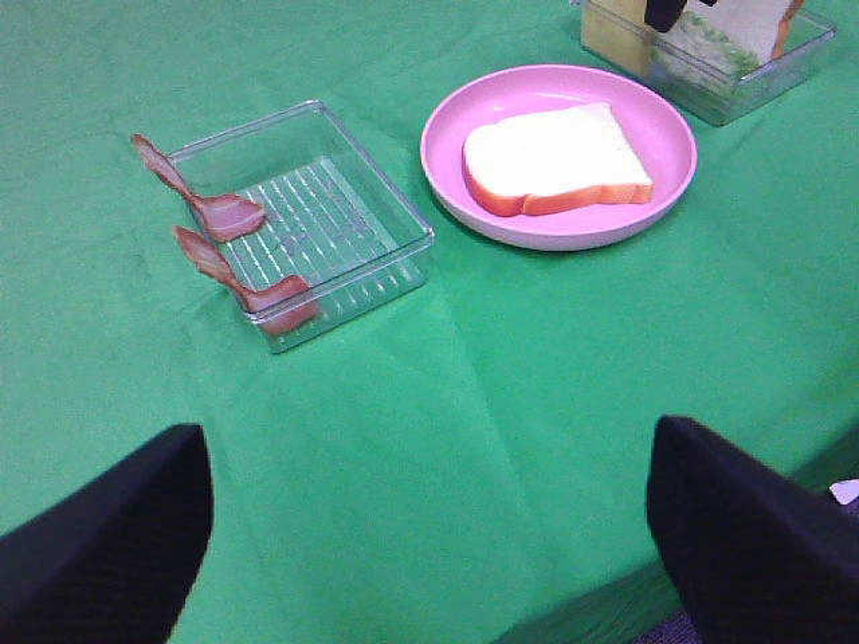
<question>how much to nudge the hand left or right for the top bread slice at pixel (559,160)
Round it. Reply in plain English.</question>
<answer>I'd say 11 cm to the right.</answer>
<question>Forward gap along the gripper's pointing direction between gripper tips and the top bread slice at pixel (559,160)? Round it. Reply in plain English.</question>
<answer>Around 41 cm to go.</answer>
